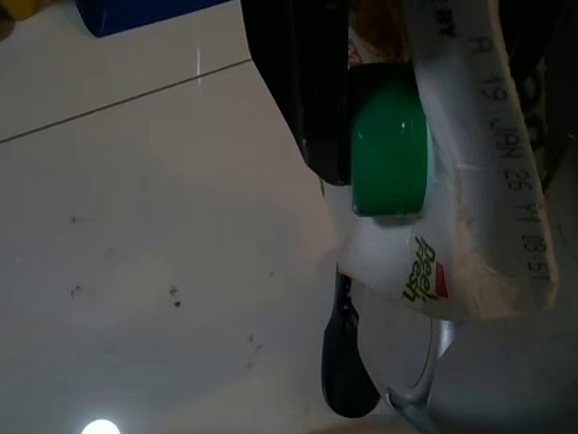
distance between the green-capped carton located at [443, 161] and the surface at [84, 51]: 648 mm.
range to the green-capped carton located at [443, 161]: 81 mm.
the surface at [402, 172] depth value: 84 mm.
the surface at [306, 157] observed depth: 92 mm.
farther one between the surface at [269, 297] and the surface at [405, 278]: The surface at [269, 297].
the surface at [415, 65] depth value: 76 mm.
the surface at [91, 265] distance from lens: 617 mm.
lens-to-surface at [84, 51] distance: 645 mm.
